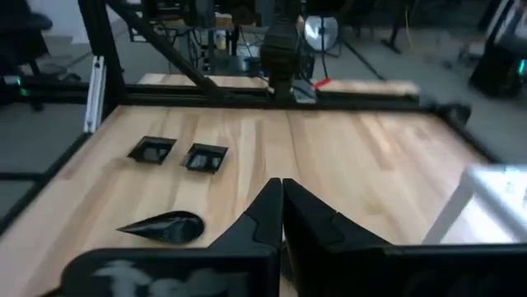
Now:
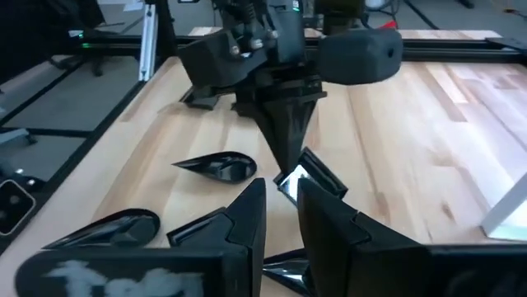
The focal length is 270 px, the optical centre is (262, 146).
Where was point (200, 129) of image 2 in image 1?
[147, 188]
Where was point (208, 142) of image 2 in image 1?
[156, 201]
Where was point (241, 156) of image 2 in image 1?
[189, 215]
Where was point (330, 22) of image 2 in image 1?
[276, 77]
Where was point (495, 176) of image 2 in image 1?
[416, 221]
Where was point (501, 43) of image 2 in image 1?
[417, 98]
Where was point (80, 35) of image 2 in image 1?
[18, 81]
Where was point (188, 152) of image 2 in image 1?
[134, 214]
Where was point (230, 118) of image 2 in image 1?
[179, 173]
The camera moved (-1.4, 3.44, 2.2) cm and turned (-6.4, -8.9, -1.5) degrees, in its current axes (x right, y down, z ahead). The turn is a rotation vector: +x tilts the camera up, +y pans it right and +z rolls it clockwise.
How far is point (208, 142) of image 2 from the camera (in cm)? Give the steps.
Same point in image 1: (156, 201)
Lens distortion: small
Without the rotation = (156, 201) rotated by (6.4, 8.9, 1.5) degrees = (202, 166)
Shift in y = 166 − 142 = 24 px
Pixels from centre = 166 − 146 = 20 px
Depth = (focal length × move down − pixels from centre × move ahead) ÷ shift = (270 × 3.44 − 20 × 2.2) ÷ 24 = (928.8 − 44) ÷ 24 = 884.8 ÷ 24 = 36.9 cm
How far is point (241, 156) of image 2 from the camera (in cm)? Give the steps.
Same point in image 1: (189, 215)
Lens distortion: small
Without the rotation = (189, 215) rotated by (6.4, 8.9, 1.5) degrees = (232, 181)
Shift in y = 181 − 156 = 25 px
Pixels from centre = 181 − 146 = 35 px
Depth = (focal length × move down − pixels from centre × move ahead) ÷ shift = (270 × 3.44 − 35 × 2.2) ÷ 25 = (928.8 − 77) ÷ 25 = 851.8 ÷ 25 = 34.1 cm
